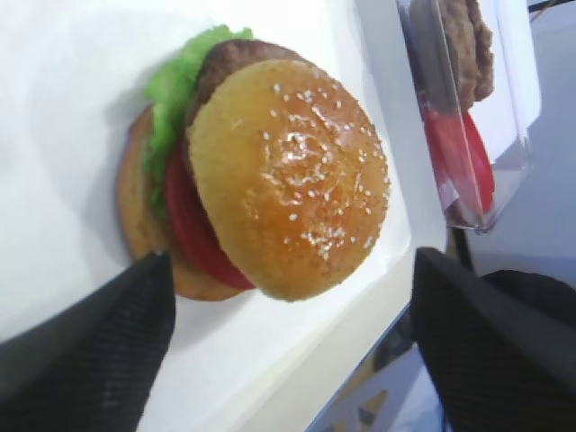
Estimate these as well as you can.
| camera depth of the smooth brown bun at (289, 161) (millimetres) | 138 |
| gripper-frame up/down to the smooth brown bun at (289, 161) (millimetres; positive means down) | -30 |
